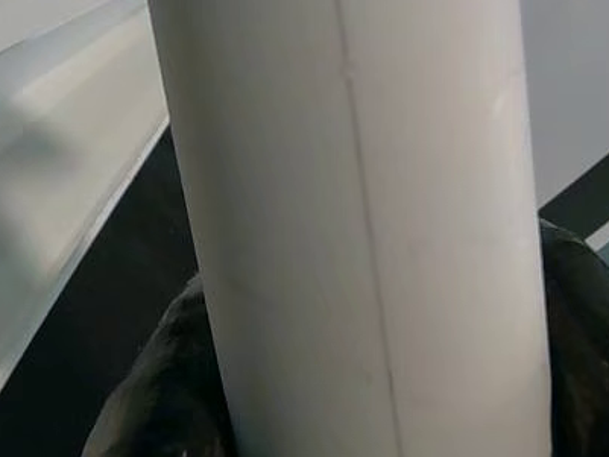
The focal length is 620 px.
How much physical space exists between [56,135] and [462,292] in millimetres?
186

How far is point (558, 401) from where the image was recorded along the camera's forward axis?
0.063m

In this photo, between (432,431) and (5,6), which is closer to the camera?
(432,431)

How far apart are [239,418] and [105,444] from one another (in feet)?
0.042

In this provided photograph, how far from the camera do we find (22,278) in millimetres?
160

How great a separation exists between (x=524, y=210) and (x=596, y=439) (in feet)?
0.074

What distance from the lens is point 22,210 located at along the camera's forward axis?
17.6cm

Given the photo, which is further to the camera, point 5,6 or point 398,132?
point 5,6

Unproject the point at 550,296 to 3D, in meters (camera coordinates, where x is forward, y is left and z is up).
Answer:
(0.066, -0.026, -0.007)

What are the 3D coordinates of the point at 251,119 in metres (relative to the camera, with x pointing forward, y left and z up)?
(0.055, 0.005, 0.010)

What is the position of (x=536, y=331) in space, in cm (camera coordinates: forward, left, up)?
(6.2, -2.3, -1.0)

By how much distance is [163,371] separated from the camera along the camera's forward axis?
6.4 centimetres

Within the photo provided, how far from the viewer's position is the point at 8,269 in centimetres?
16.0

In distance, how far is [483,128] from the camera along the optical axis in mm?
56

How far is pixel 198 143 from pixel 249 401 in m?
0.025

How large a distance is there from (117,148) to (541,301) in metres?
0.193

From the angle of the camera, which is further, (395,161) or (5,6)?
(5,6)

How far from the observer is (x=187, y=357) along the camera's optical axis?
0.065m

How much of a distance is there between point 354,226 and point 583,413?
0.095 ft

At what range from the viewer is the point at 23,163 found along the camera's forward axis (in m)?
0.190

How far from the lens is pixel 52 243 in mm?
176
